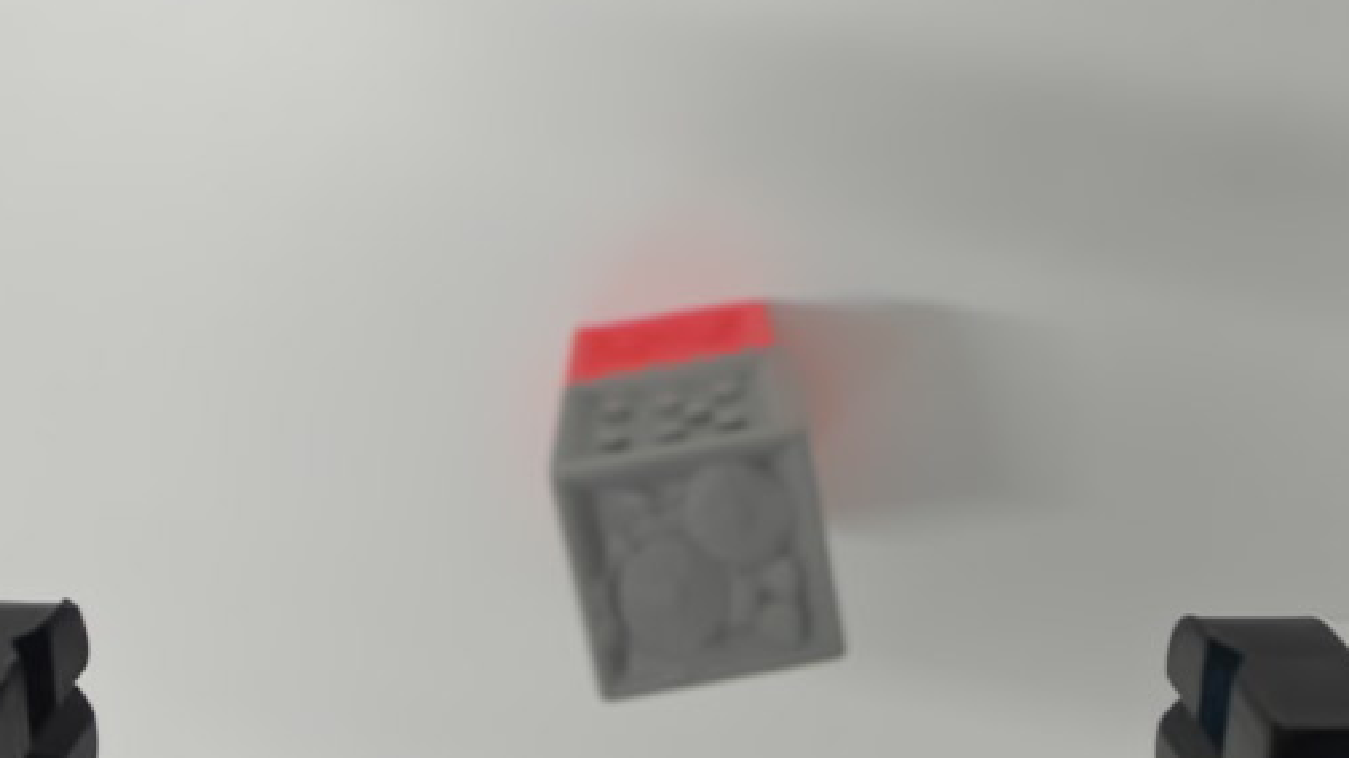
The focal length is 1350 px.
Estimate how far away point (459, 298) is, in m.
0.372
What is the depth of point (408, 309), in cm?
37.2
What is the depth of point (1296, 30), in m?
0.354
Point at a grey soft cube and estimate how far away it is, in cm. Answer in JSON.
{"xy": [683, 459], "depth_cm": 27.3}
